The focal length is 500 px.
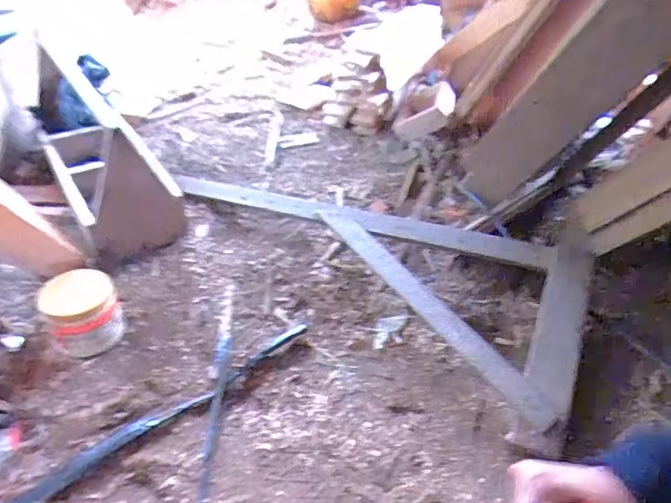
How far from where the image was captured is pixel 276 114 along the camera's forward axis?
129.0 centimetres

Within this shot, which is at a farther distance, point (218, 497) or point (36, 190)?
point (36, 190)

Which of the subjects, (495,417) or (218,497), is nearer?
(218,497)

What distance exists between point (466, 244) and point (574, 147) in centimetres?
27.6

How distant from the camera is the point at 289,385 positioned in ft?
2.40

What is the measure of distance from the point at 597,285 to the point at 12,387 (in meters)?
0.88

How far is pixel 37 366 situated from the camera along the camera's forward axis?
2.415 feet

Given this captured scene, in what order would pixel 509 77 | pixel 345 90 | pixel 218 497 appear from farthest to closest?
pixel 345 90
pixel 509 77
pixel 218 497

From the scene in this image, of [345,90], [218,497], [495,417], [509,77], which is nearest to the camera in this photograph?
[218,497]

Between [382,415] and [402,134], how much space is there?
0.67 metres

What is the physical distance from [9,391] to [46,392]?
0.168ft

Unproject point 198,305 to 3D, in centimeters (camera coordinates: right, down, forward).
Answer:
(-23.1, 9.1, 83.9)

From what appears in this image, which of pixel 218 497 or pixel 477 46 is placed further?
pixel 477 46

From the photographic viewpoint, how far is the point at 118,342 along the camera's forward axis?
2.560 feet

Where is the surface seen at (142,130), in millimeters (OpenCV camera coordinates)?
(-480, -302, 1236)

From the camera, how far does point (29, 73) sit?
1.19 meters

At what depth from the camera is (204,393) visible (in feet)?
2.35

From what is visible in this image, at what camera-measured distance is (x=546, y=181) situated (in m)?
0.92

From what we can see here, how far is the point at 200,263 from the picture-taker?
35.50 inches

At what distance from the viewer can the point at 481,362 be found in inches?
27.24

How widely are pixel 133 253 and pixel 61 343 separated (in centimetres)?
20.0

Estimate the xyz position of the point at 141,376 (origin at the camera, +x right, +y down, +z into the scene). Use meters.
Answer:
(-0.288, 0.185, 0.735)

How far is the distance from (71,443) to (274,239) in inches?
18.40
